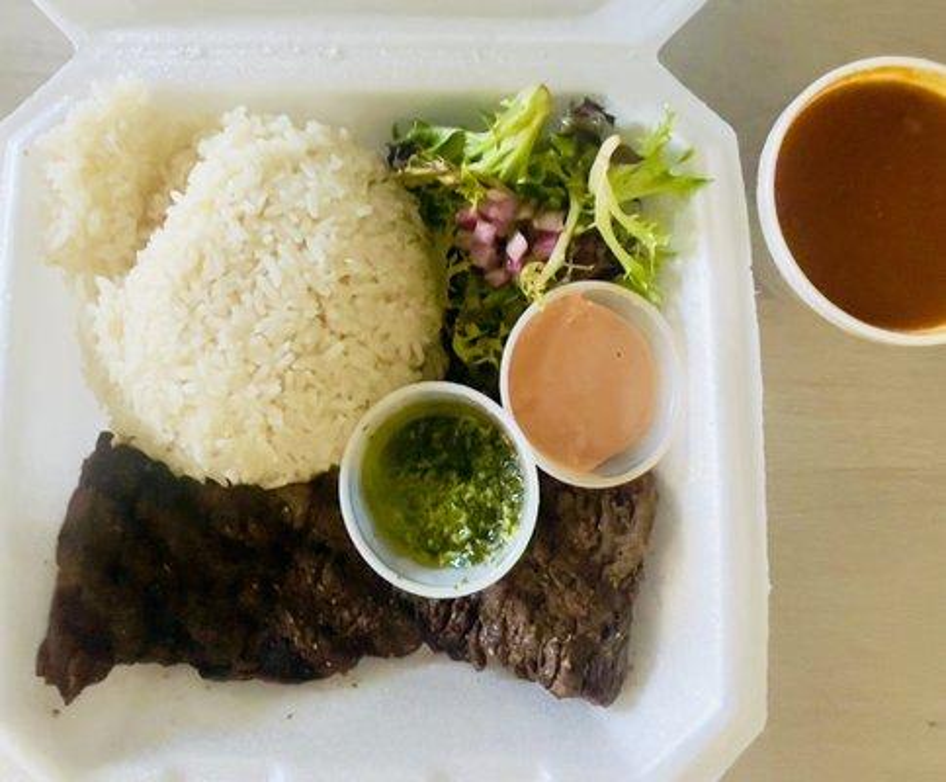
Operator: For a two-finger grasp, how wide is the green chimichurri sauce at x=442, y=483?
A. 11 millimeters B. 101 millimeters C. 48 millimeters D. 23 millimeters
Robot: C
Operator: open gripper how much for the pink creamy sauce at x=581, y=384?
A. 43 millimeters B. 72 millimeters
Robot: A
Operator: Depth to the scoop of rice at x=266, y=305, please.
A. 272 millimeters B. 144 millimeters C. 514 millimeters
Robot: C
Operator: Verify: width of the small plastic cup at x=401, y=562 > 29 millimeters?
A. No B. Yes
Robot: B
